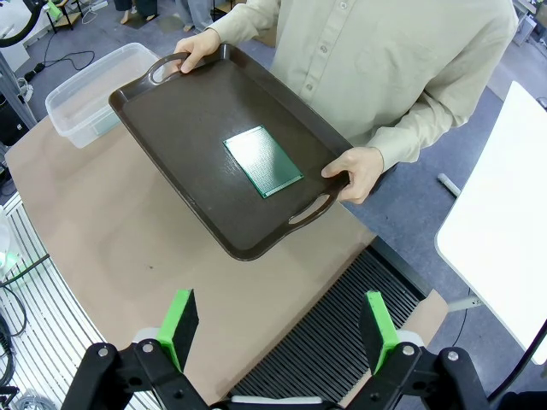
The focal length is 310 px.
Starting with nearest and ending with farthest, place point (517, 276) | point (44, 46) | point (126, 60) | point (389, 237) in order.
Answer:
point (517, 276), point (126, 60), point (389, 237), point (44, 46)

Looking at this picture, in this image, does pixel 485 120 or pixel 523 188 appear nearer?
pixel 523 188

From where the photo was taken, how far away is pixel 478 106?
221.8cm

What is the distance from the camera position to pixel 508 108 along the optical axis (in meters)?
0.957

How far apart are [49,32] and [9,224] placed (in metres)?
2.612

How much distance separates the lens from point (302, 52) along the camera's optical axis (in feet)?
1.835

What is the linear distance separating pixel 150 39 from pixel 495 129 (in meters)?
2.362

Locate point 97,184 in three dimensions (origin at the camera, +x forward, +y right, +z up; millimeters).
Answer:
(672, -434, 66)

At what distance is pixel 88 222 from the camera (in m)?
0.634

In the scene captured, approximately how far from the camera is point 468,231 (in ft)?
2.351

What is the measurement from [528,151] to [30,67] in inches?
134.35

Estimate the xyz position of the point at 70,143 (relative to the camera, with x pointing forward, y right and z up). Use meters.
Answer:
(0.705, -0.562, 0.190)

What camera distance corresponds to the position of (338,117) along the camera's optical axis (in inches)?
24.04

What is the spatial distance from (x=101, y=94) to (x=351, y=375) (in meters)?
0.998

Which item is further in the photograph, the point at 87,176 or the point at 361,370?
the point at 87,176

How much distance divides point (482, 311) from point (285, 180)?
1.714m

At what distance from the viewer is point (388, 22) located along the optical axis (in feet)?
1.351

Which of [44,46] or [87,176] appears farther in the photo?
[44,46]

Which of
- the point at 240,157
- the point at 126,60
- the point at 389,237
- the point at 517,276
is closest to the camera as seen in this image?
the point at 240,157

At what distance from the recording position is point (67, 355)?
62.3cm

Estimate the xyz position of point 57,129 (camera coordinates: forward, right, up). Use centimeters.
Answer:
(60.7, -53.3, 20.3)

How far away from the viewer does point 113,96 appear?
520 mm

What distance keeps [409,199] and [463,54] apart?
145.8cm
